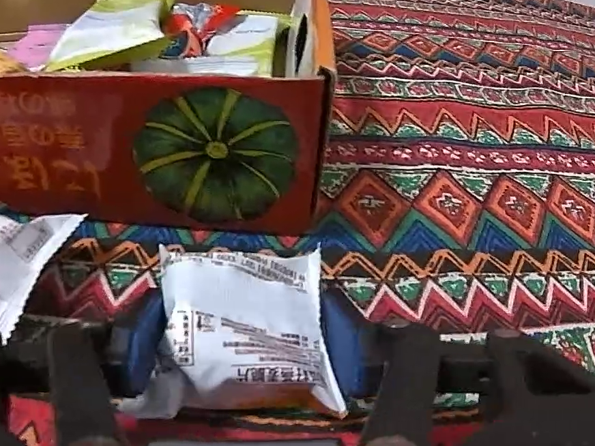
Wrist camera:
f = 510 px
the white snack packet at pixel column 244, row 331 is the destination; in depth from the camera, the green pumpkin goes closer
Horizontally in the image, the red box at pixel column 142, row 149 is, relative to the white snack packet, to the left.
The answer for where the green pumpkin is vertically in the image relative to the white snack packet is up.
